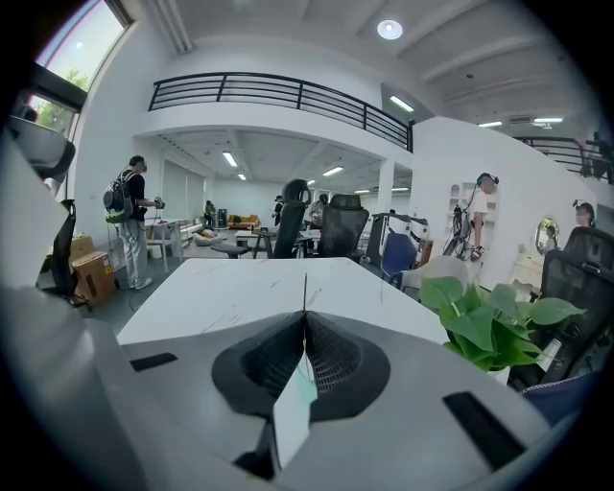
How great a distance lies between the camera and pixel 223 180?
513.8 centimetres

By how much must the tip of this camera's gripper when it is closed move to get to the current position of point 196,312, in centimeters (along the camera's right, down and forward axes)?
(-22.3, 9.2, 13.3)

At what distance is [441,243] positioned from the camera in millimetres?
2123

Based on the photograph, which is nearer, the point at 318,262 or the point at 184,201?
the point at 318,262

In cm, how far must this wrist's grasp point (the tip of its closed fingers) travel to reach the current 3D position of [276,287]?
30.3

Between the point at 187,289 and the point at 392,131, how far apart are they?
4.465 meters

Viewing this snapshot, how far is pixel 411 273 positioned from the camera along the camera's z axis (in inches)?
34.25

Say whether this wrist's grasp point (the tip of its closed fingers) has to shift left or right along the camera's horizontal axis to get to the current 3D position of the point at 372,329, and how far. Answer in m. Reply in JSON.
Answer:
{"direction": "right", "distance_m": 0.139}

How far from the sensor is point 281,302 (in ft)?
1.068

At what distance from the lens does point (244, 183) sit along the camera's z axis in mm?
5397

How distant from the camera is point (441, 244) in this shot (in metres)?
2.104

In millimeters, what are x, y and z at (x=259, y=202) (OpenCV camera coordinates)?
(-2006, -1652, 5779)

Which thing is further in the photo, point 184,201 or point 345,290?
point 184,201

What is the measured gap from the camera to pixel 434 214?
7.810ft

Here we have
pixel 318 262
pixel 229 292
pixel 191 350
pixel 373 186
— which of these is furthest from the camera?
pixel 373 186

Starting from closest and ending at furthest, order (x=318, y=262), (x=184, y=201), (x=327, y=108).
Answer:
(x=318, y=262) < (x=327, y=108) < (x=184, y=201)

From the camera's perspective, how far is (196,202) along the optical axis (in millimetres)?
4858

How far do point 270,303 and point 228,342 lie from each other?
0.135 meters

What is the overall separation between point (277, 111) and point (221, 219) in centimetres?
490.2

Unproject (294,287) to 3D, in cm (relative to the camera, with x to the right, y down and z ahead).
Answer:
(-3.8, 12.8, 39.9)

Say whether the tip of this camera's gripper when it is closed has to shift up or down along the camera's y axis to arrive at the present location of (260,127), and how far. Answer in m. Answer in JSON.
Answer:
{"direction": "up", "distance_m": 1.928}

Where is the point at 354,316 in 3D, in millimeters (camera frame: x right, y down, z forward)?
(105, 167, 294)

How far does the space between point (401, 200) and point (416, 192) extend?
2.397 metres

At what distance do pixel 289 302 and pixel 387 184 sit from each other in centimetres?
330.4

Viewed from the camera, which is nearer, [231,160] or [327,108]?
[327,108]

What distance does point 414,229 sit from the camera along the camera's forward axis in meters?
2.394

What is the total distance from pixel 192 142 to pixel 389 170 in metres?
4.696
